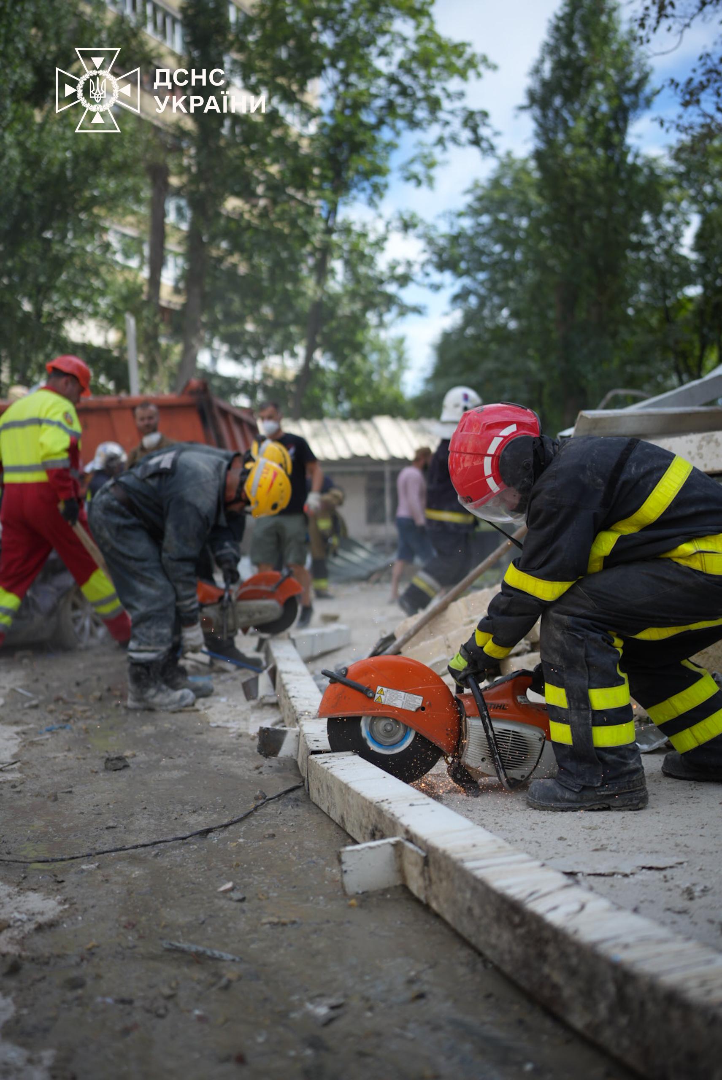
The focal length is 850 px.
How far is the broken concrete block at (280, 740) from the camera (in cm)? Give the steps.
Edge pixels: (257, 742), (299, 742)
Actual size: about 19.2 cm
Size in pixels = 299 - 257 = 42 px
Distance from the camera = focal length * actual size / size in pixels = 850 * 19.2 / 42 = 388.6 cm
